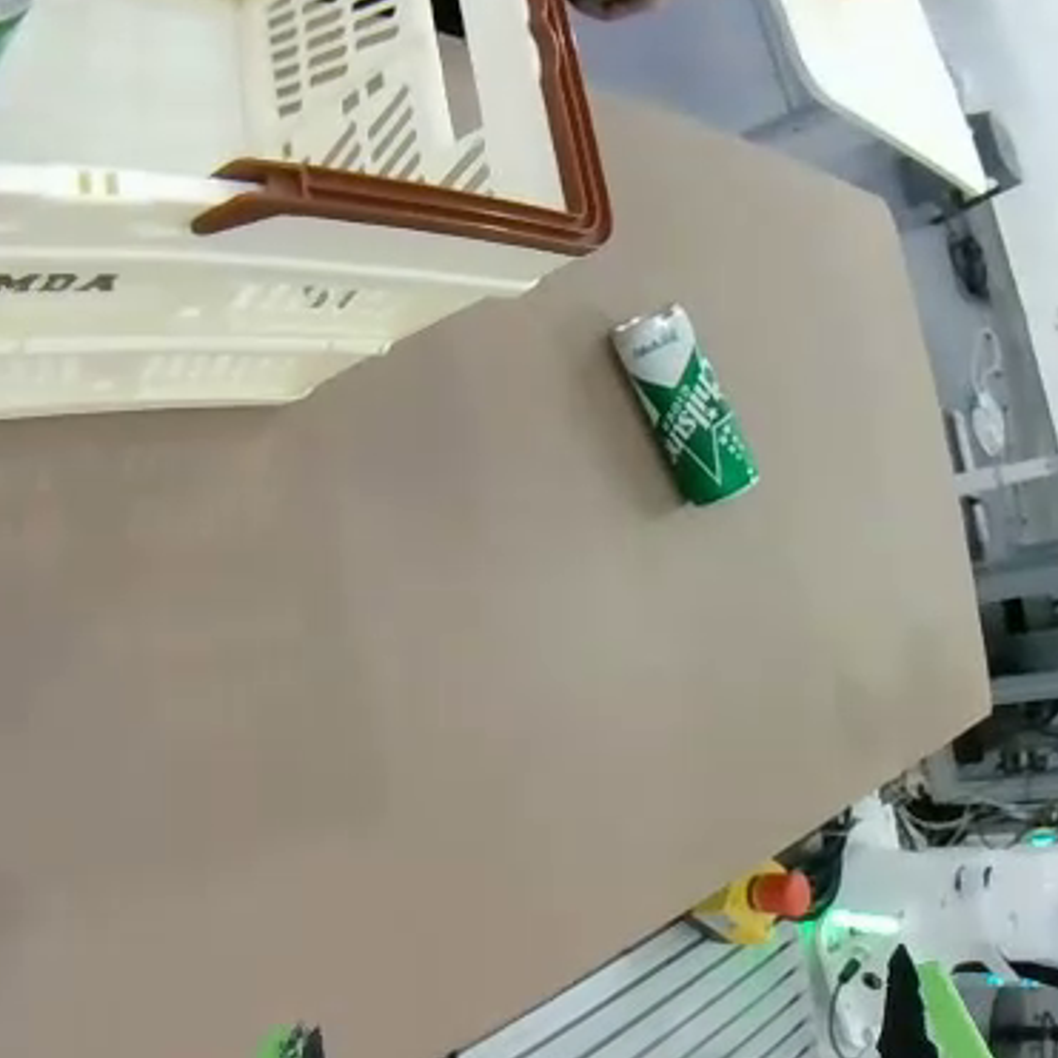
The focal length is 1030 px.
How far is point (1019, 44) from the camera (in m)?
3.503
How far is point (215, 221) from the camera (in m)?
0.252
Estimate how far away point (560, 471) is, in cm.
70.5
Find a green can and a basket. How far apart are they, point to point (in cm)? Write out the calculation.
Green can: at (688, 406), depth ≈ 71.6 cm
Basket: at (95, 295), depth ≈ 28.8 cm
Gap in the image plane ≈ 24.7 cm
Depth gap = 71.6 − 28.8 = 42.8 cm
Distance = √(gap in the image plane² + depth gap²) = √(24.7² + 42.8²) = 49.4 cm
